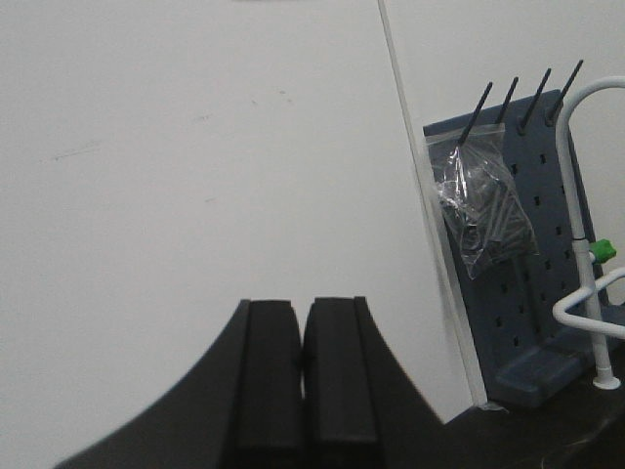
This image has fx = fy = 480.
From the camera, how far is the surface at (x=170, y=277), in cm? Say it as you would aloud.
Sixty-eight centimetres.
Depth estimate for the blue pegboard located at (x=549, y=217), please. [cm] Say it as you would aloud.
One hundred five centimetres.
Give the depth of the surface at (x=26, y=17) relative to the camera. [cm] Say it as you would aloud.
Sixty centimetres.
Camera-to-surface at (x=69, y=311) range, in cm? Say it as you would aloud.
Sixty-two centimetres.
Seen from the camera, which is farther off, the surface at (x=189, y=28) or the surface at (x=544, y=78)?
The surface at (x=544, y=78).
